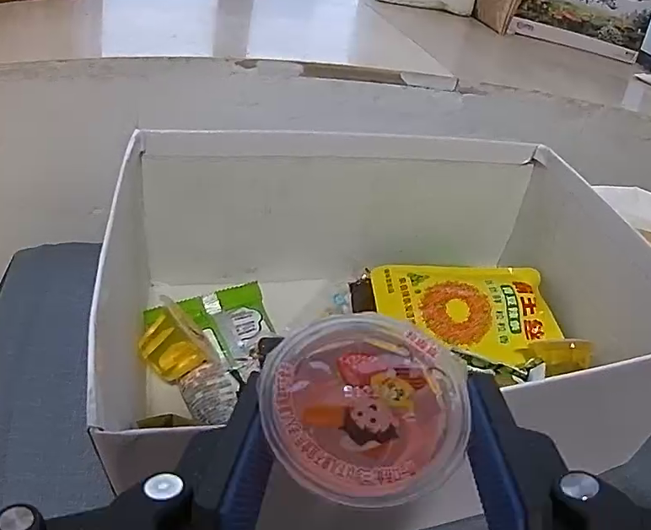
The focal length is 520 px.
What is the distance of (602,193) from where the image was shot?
32.3 cm

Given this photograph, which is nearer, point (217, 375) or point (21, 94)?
point (217, 375)

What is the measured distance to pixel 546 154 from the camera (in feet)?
1.144

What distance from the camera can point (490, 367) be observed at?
0.298m

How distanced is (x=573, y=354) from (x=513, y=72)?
1.091ft

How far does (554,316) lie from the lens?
34.7 cm

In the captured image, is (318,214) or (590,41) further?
(590,41)

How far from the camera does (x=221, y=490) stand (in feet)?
0.273

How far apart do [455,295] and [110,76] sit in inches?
12.28

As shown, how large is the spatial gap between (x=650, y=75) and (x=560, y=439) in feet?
2.589

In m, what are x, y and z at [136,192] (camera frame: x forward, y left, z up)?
(0.282, 0.109, 0.040)

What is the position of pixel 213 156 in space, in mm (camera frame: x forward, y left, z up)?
(306, 69, 65)

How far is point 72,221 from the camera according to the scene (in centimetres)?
43.4

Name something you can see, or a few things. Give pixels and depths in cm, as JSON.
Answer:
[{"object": "pink jelly cup", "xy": [368, 413], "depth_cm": 11.1}]

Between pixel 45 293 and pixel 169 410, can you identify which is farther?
pixel 45 293

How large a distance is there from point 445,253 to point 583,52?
599 millimetres

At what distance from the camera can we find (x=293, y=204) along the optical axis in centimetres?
33.7

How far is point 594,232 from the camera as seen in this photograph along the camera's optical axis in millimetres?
305
